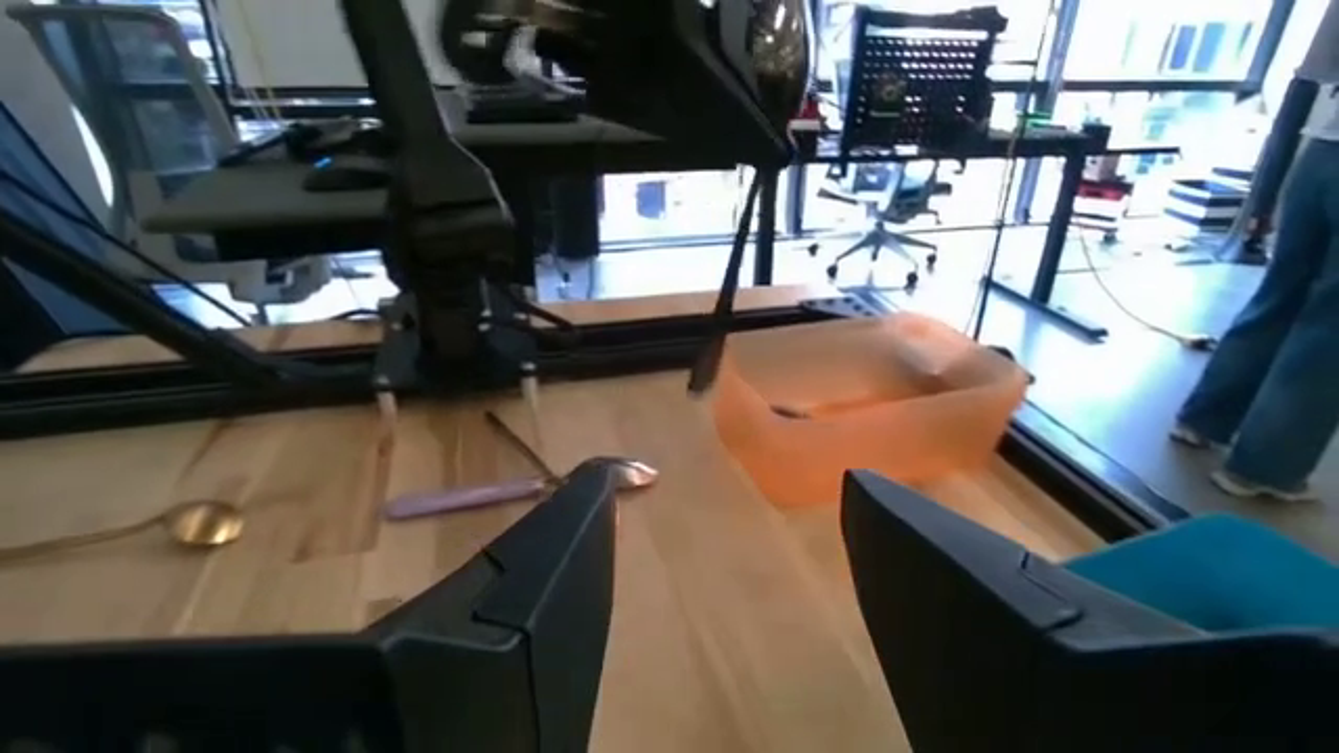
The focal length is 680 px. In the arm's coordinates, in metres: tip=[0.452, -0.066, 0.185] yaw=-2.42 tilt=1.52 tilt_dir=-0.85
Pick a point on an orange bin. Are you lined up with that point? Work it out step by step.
Orange bin: at (869, 427)
Spot straight below the gripper: below the image
Offset right in the image ≈ 0.104 m
Offset up in the image ≈ 0.274 m
Image right, in the arm's axes = (cos(yaw), sin(yaw)) = (cos(-2.42), sin(-2.42)) = (-0.751, -0.661)
Image up, in the arm's axes = (-sin(yaw), cos(yaw)) = (0.661, -0.751)
Move = offset right × image right + offset up × image up = 0.104 × (-0.751, -0.661) + 0.274 × (0.661, -0.751) = (0.103, -0.275) m
Target = tip + move = (0.452, -0.066) + (0.103, -0.275) = (0.555, -0.341) m
Distance to move = √(0.103² + (-0.275)²) = 0.294 m
Lined up (within 0.02 m)? 0.294 ≥ 0.02, so no
